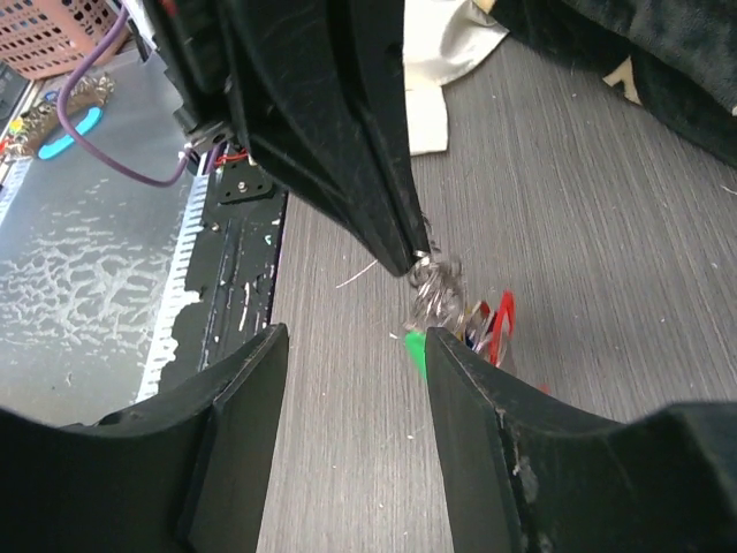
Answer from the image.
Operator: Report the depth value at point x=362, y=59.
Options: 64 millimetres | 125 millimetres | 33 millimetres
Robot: 125 millimetres
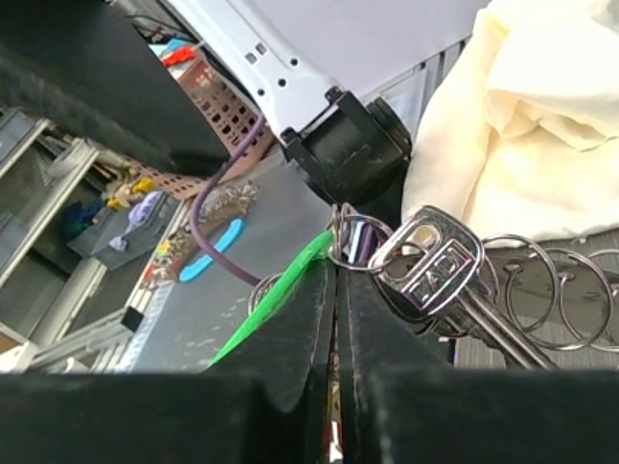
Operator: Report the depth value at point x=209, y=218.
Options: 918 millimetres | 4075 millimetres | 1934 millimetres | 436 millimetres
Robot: 918 millimetres
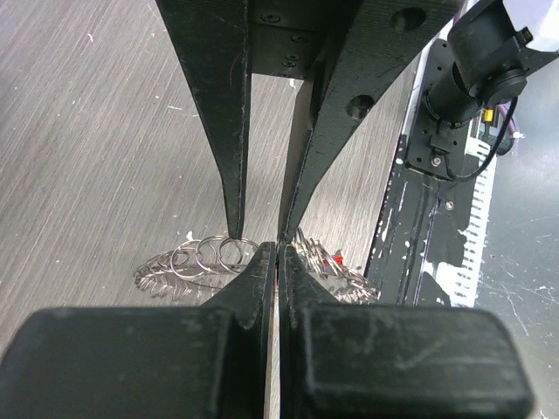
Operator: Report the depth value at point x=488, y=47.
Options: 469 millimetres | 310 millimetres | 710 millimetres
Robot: 310 millimetres
